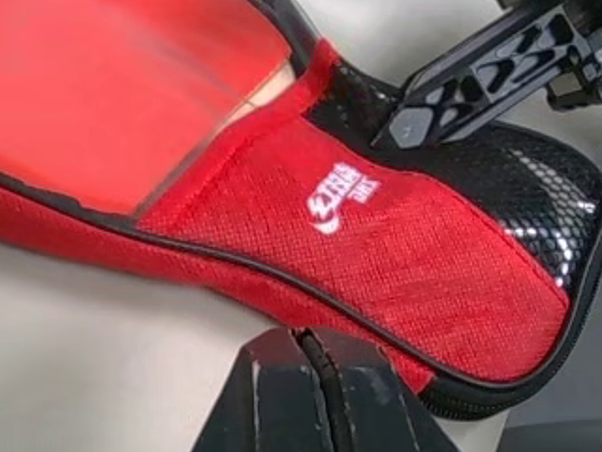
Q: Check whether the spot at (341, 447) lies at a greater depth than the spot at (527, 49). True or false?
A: false
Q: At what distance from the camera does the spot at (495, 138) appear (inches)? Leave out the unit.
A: 10.5
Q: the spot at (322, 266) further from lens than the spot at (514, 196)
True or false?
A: false
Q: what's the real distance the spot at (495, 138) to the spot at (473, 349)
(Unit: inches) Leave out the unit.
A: 3.5
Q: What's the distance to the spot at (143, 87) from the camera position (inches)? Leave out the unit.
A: 9.0
